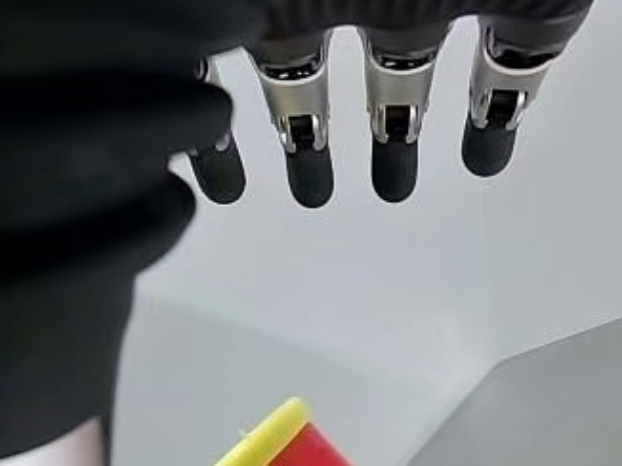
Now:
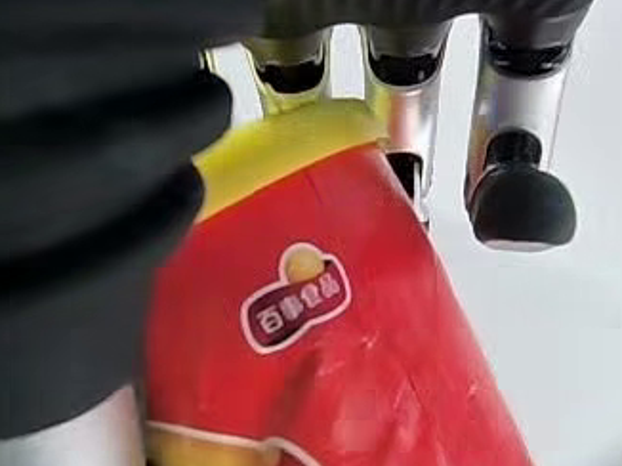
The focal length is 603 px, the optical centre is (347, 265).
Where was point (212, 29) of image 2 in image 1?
on the gripper
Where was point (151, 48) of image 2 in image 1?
on the gripper
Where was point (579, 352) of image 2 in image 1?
[366, 415]
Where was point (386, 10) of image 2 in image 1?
on the gripper
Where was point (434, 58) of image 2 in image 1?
on the gripper
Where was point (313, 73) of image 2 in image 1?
on the gripper
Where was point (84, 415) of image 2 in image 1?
on the gripper
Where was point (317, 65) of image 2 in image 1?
on the gripper
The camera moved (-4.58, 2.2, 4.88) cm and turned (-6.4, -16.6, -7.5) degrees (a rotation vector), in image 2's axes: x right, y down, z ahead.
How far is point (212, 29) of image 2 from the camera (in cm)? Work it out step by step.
In image 1: it moves with the camera, so can't triangulate
Estimated depth: about 6.2 cm
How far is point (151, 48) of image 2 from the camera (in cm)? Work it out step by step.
In image 1: it moves with the camera, so can't triangulate
Estimated depth: about 5.5 cm
